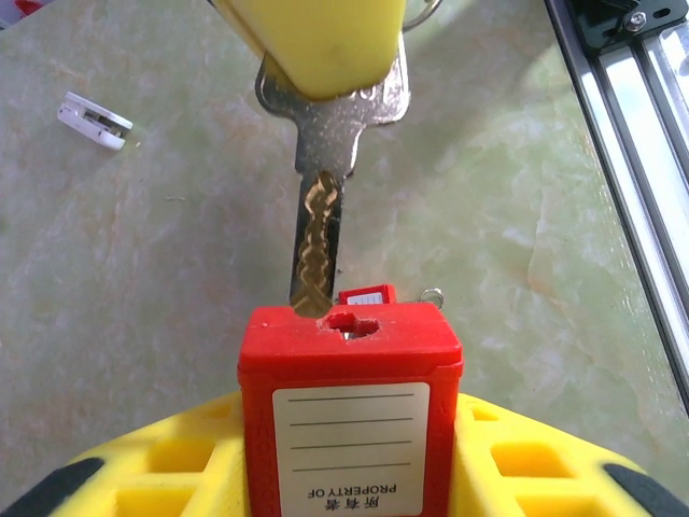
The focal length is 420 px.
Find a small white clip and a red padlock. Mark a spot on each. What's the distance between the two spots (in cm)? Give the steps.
Small white clip: at (95, 120), depth ≈ 50.0 cm
Red padlock: at (350, 400), depth ≈ 7.0 cm
Difference across the image ≈ 35.3 cm
Depth difference = 50.0 - 7.0 = 43.0 cm
Straight-line distance = √(difference across the image² + depth difference²) = √(35.3² + 43.0²) = 55.6 cm
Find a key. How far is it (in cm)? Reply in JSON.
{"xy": [321, 221], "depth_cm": 6.7}
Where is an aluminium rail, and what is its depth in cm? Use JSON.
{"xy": [630, 183], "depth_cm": 31.7}
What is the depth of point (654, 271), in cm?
30.4
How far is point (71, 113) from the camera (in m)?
0.51
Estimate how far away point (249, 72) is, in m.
0.46
